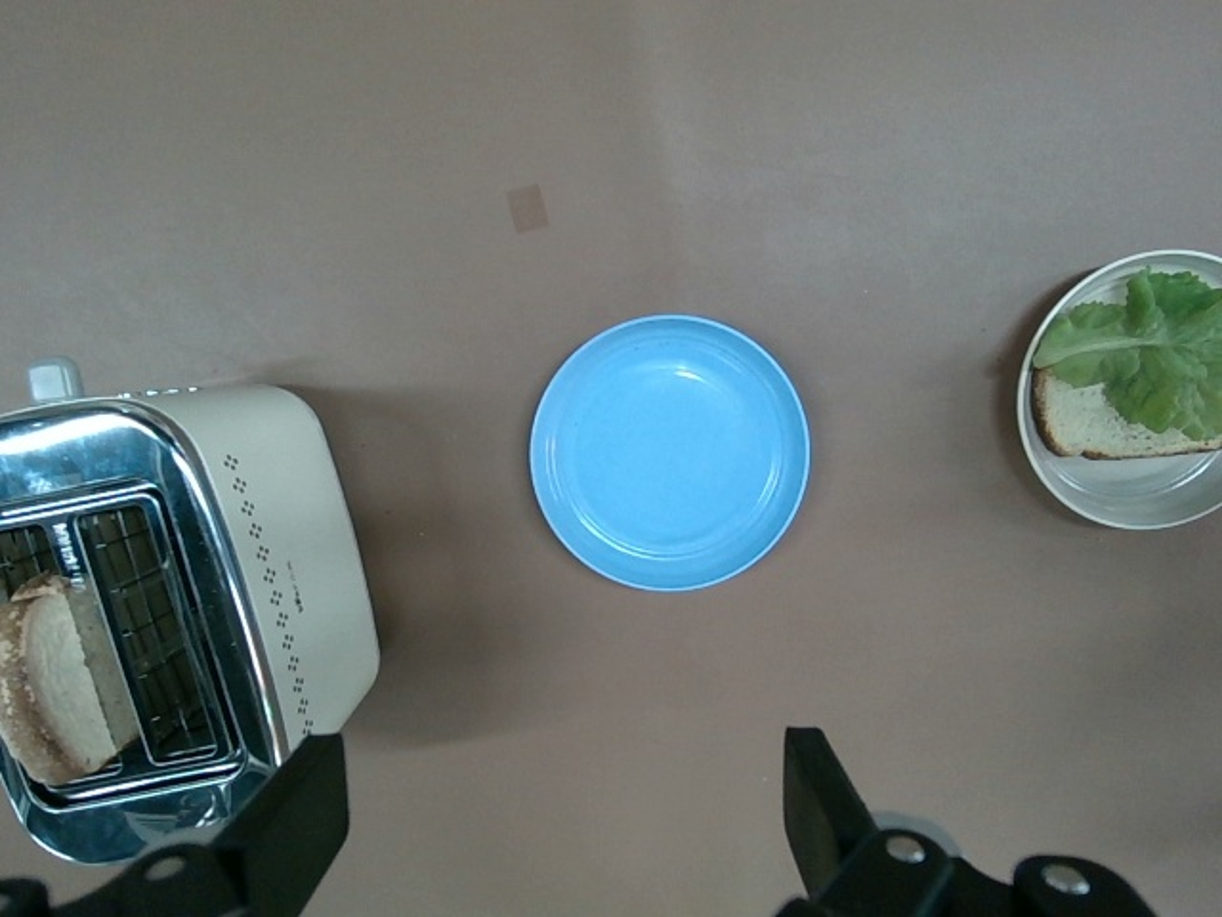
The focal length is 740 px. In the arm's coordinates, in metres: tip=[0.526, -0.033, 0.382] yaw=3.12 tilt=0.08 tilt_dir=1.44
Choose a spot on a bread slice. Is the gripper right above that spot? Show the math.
Bread slice: at (65, 702)
Spot straight below the gripper: (607, 464)
Offset right in the image ~ -0.260 m
Offset up in the image ~ -0.079 m
Image right, in the arm's axes = (cos(yaw), sin(yaw)) = (cos(3.12), sin(3.12)) = (-1.000, 0.022)
Image up, in the arm's axes = (-sin(yaw), cos(yaw)) = (-0.022, -1.000)
Move = offset right * image right + offset up * image up = -0.260 * (-1.000, 0.022) + (-0.079) * (-0.022, -1.000) = (0.262, 0.073) m
Target = tip + move = (0.526, -0.033) + (0.262, 0.073) = (0.788, 0.040) m
Length of the move = sqrt(0.262**2 + 0.073**2) = 0.272 m
Lined up (within 0.02 m)? 0.272 >= 0.02, so no
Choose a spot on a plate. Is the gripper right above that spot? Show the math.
Plate: at (669, 438)
Spot straight below the gripper: (607, 464)
Offset right in the image ~ 0.046 m
Offset up in the image ~ 0.017 m
Image right, in the arm's axes = (cos(yaw), sin(yaw)) = (cos(3.12), sin(3.12)) = (-1.000, 0.022)
Image up, in the arm's axes = (-sin(yaw), cos(yaw)) = (-0.022, -1.000)
Move = offset right * image right + offset up * image up = 0.046 * (-1.000, 0.022) + 0.017 * (-0.022, -1.000) = (-0.046, -0.016) m
Target = tip + move = (0.526, -0.033) + (-0.046, -0.016) = (0.480, -0.049) m
Length of the move = sqrt((-0.046)**2 + (-0.016)**2) = 0.049 m
Lined up (within 0.02 m)? 0.049 >= 0.02, so no
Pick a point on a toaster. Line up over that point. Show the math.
Toaster: at (188, 505)
Spot straight below the gripper: (607, 464)
Offset right in the image ~ -0.207 m
Offset up in the image ~ 0.012 m (measured parallel to the ground, though from here the point appears below the landing spot)
Image right, in the arm's axes = (cos(yaw), sin(yaw)) = (cos(3.12), sin(3.12)) = (-1.000, 0.022)
Image up, in the arm's axes = (-sin(yaw), cos(yaw)) = (-0.022, -1.000)
Move = offset right * image right + offset up * image up = -0.207 * (-1.000, 0.022) + 0.012 * (-0.022, -1.000) = (0.207, -0.017) m
Target = tip + move = (0.526, -0.033) + (0.207, -0.017) = (0.733, -0.050) m
Length of the move = sqrt(0.207**2 + (-0.017)**2) = 0.208 m
Already lined up (within 0.02 m)? 0.208 >= 0.02, so no
